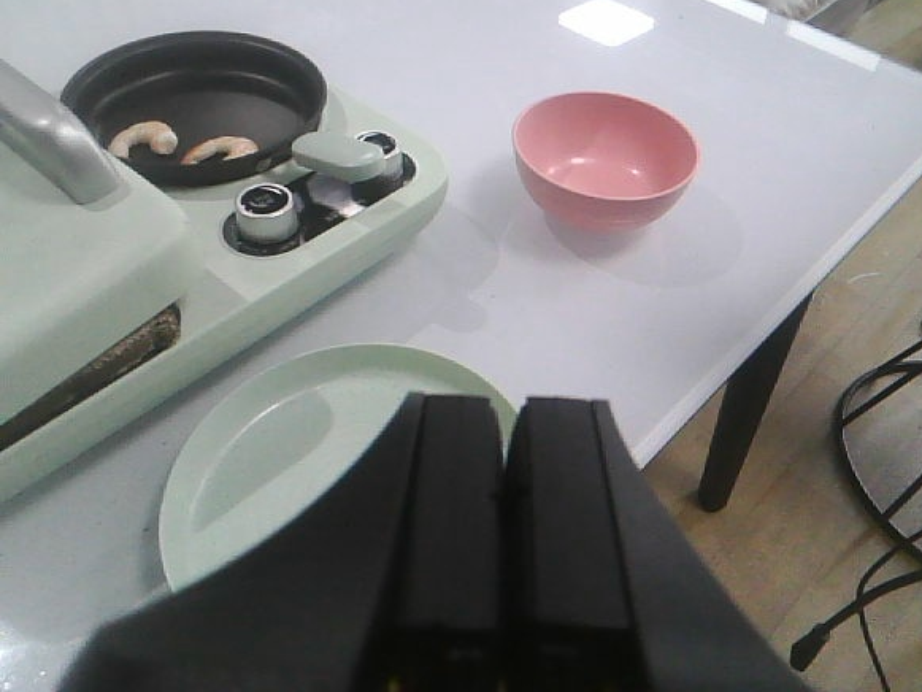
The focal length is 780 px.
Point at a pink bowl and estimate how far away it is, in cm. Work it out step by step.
Position in the image: (605, 161)
Endpoints: (516, 161), (697, 161)
Size in the image = 697 − 516 = 181 px
Physical size ≈ 13.2 cm
Distance from the camera = focal length × physical size ÷ size in the image = 780 × 13.2 ÷ 181 = 56.9 cm
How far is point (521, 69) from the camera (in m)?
0.741
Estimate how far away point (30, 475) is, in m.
0.362
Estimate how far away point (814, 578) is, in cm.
123.4
